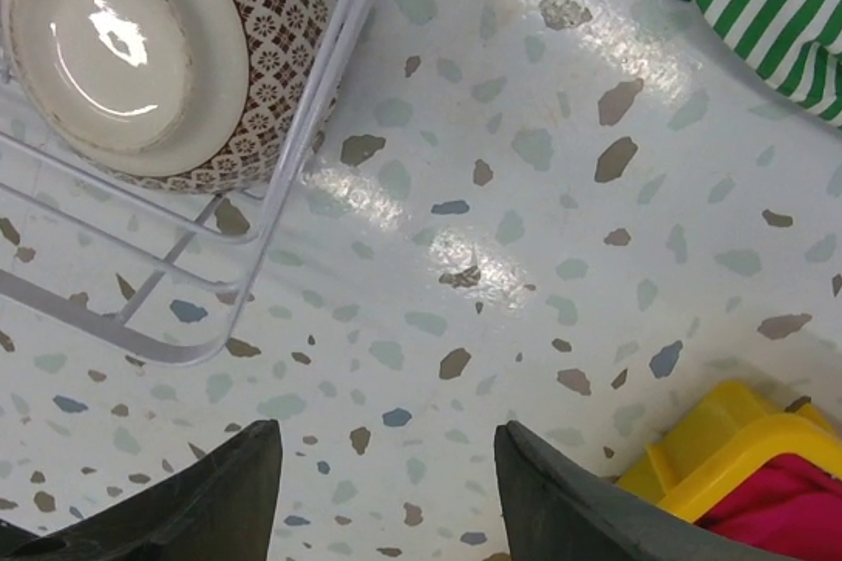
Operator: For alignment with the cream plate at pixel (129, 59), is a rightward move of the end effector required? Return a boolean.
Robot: False
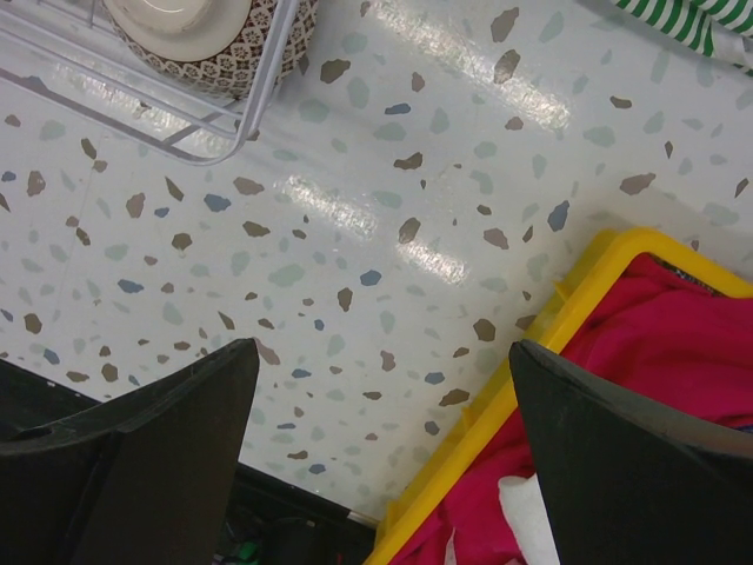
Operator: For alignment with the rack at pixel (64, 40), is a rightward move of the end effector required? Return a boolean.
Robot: False
